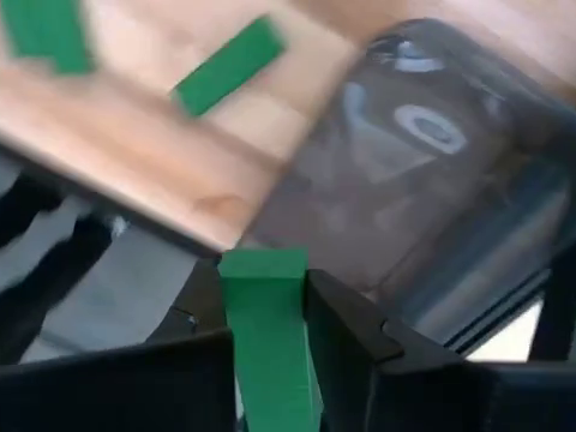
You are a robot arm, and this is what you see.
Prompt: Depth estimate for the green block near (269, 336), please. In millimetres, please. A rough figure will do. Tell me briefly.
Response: Roughly 110 millimetres.

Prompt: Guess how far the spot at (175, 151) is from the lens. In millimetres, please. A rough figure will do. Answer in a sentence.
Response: The camera is 281 millimetres from the spot at (175, 151).

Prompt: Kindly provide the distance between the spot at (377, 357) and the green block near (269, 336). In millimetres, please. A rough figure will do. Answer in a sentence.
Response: My estimate is 51 millimetres.

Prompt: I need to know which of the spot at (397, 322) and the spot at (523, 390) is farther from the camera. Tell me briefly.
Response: the spot at (397, 322)

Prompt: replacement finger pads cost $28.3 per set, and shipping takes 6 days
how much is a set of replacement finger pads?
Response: a set of replacement finger pads costs $28.3.

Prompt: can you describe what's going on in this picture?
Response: a dark gripper has a green block between its fingers, above a light wooden surface. more green pieces lie on the wood at the upper left, and a shiny, see-through greyish-brown container-like thing is on the right. the picture is quite blurry, as if the camera was moving.

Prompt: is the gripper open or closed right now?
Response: closed around a block

